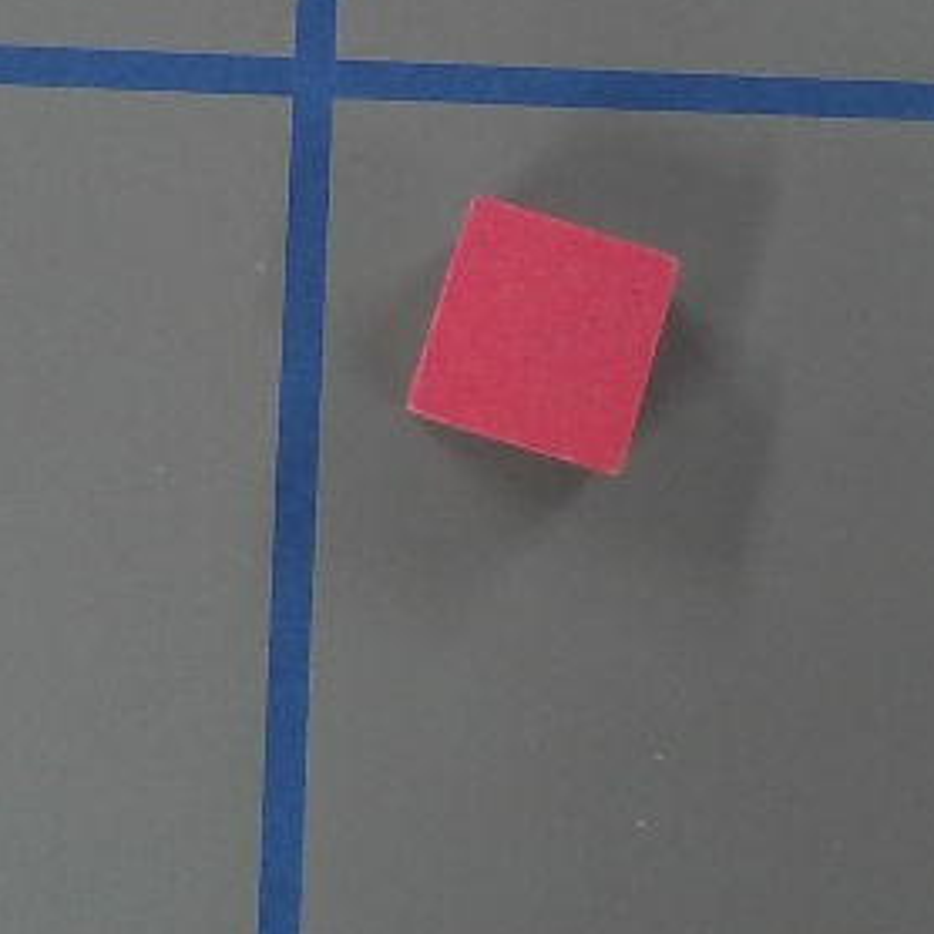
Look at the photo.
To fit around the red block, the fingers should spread 48mm.
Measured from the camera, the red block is 345mm away.
